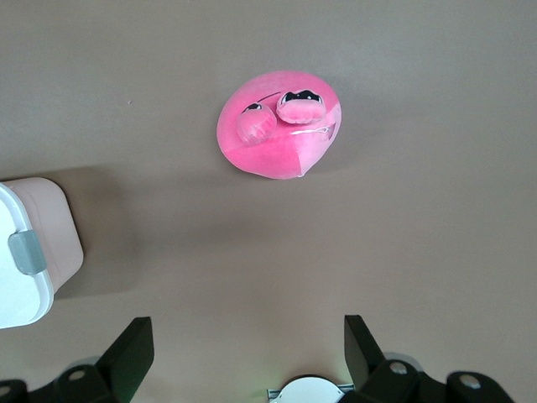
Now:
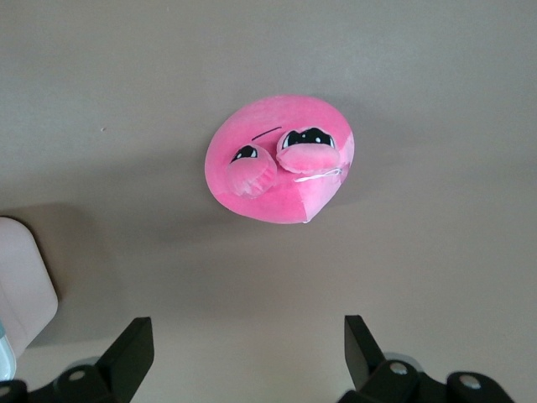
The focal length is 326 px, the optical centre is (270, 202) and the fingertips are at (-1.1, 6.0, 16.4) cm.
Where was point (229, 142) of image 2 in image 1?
[238, 105]
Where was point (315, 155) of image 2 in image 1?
[306, 107]
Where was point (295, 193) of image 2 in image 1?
[291, 145]
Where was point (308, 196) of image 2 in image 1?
[301, 147]
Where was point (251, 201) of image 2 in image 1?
[255, 152]
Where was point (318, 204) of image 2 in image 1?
[310, 157]
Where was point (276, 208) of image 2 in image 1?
[276, 159]
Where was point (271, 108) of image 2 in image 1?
[273, 79]
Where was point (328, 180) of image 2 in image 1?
[318, 136]
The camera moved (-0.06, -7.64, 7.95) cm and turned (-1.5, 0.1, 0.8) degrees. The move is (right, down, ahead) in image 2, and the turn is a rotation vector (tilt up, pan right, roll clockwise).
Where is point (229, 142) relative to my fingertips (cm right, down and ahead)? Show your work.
Match in image 1: (238, 105)
Lens distortion: small
Without the rotation = (238, 105) rotated by (1.5, -0.1, -0.8) degrees = (236, 96)
Parallax in y = 96 - 142 = -46 px
Pixels from centre = 96 - 202 = -106 px
Depth = (focal length × move down - pixels from centre × move ahead) / parallax = (326 × (-7.64) - (-106) × 7.95) / (-46) = (-2490.64 - (-842.7)) / (-46) = -1647.94 / (-46) = 35.8 cm
Right of the camera = (x - centre x) × depth / focal length = (229 - 270) × 35.8 / 326 = -4.5 cm
Down from the camera = (y - centre y) × depth / focal length = (142 - 202) × 35.8 / 326 = -6.6 cm
From the fingertips = (right, down, depth) - fingertips = (-4.5, -6.6, 35.8) - (-1.1, 6.0, 16.4) = (-3.4, -12.6, 19.4) cm
Would closing now pinch that exact spot? no
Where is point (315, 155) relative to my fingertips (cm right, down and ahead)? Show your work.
Match in image 1: (306, 107)
Lens distortion: small
Without the rotation = (306, 107) rotated by (1.5, -0.1, -0.8) degrees = (304, 97)
Parallax in y = 97 - 155 = -58 px
Pixels from centre = 97 - 202 = -105 px
Depth = (focal length × move down - pixels from centre × move ahead) / parallax = (326 × (-7.64) - (-105) × 7.95) / (-58) = (-2490.64 - (-834.75)) / (-58) = -1655.89 / (-58) = 28.5 cm
Right of the camera = (x - centre x) × depth / focal length = (315 - 270) × 28.5 / 326 = 3.9 cm
Down from the camera = (y - centre y) × depth / focal length = (155 - 202) × 28.5 / 326 = -4.1 cm
From the fingertips = (right, down, depth) - fingertips = (3.9, -4.1, 28.5) - (-1.1, 6.0, 16.4) = (5.0, -10.1, 12.1) cm
Would closing now pinch that exact spot? no
